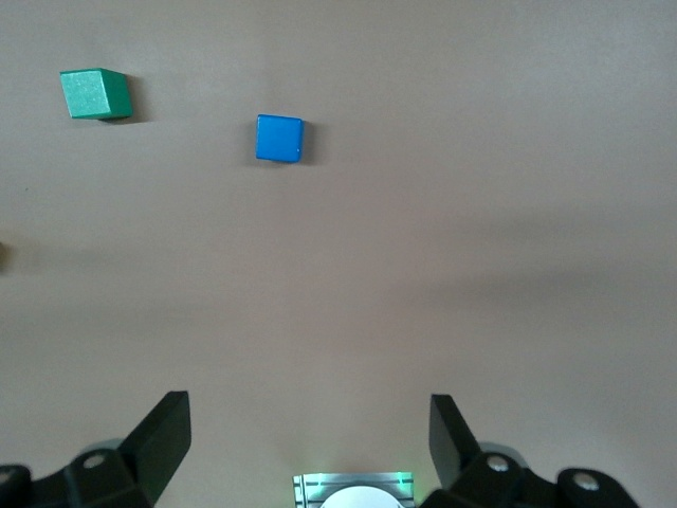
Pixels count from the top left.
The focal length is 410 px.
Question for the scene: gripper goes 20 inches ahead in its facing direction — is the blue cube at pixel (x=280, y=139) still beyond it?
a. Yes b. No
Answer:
b.
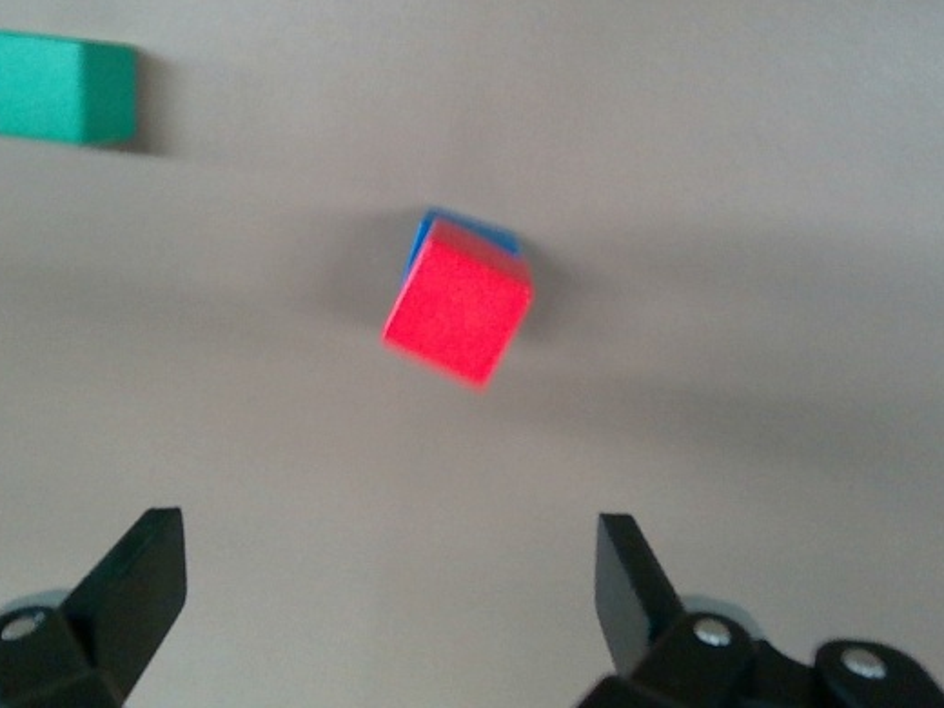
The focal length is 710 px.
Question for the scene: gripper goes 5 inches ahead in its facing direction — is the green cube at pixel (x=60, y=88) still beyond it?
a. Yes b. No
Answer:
a.
